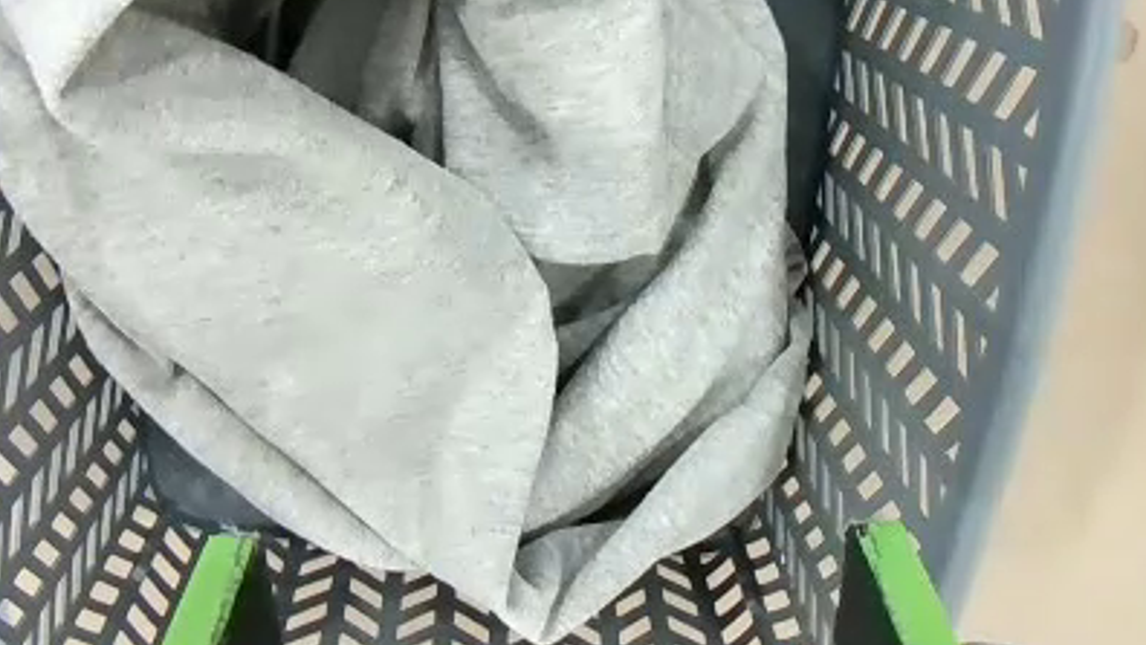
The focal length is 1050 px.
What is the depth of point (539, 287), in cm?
23.5
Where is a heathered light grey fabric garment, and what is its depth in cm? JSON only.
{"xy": [441, 279], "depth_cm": 22.4}
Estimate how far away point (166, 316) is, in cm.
21.9
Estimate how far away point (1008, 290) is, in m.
0.181
